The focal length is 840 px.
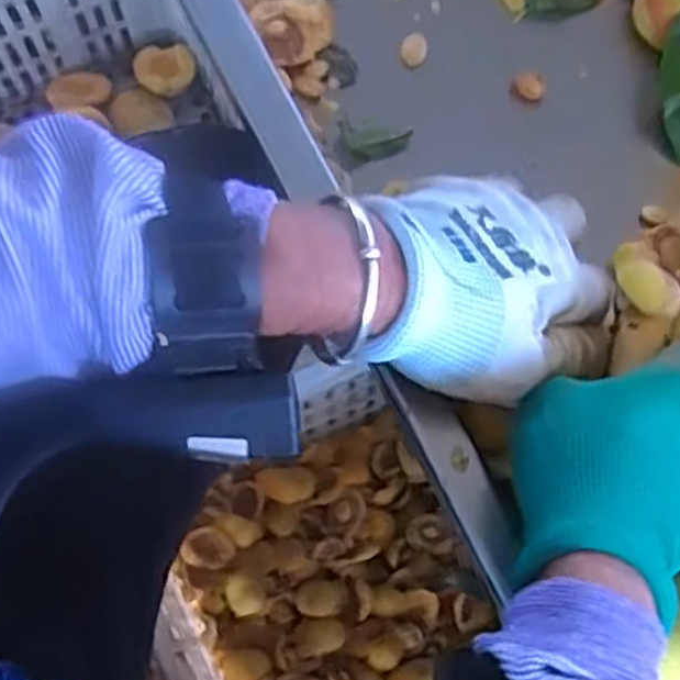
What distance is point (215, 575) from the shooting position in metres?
0.60

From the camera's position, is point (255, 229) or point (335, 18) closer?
point (255, 229)

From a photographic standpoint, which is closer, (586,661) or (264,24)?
(586,661)

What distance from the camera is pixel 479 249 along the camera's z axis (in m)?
0.32

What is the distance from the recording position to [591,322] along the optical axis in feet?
1.17

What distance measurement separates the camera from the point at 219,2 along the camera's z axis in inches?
17.42

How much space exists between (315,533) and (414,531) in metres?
0.10

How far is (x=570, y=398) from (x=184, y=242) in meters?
0.15

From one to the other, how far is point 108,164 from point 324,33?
0.22m

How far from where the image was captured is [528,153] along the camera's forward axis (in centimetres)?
46.4

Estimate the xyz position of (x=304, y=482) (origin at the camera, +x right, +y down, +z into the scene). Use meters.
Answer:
(-0.027, 0.111, 0.640)

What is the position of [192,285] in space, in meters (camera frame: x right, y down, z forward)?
(-0.047, -0.016, 0.276)

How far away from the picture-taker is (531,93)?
0.45 m

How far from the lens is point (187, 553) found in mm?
592

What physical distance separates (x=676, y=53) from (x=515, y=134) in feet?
0.28

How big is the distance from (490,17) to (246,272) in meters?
0.27

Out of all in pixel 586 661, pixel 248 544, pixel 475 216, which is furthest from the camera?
pixel 248 544

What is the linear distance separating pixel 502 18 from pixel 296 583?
0.41 metres

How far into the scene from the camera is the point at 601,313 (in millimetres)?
363

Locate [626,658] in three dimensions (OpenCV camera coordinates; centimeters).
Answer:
(8.5, 9.4, 23.5)

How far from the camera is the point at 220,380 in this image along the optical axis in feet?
0.96

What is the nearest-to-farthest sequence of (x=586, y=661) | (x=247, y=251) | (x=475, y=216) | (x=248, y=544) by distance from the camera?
(x=586, y=661) < (x=247, y=251) < (x=475, y=216) < (x=248, y=544)
